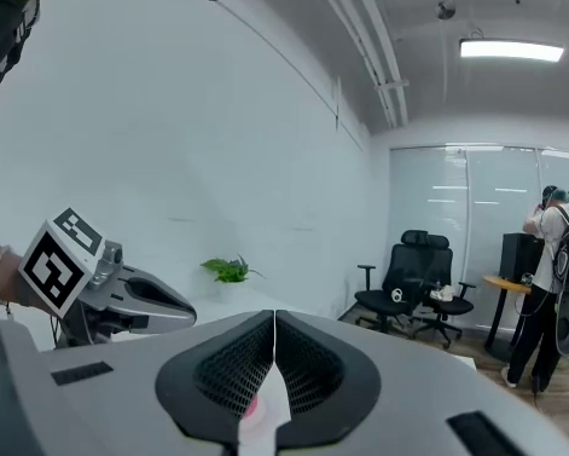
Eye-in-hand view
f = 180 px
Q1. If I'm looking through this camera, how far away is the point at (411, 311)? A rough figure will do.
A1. approximately 1427 mm

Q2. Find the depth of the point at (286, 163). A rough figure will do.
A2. approximately 1035 mm

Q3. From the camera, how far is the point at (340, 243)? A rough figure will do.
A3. approximately 1757 mm

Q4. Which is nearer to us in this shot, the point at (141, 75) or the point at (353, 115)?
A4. the point at (141, 75)

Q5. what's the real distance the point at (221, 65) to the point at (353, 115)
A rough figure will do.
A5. approximately 1787 mm

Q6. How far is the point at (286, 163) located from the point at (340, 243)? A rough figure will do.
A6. approximately 1044 mm

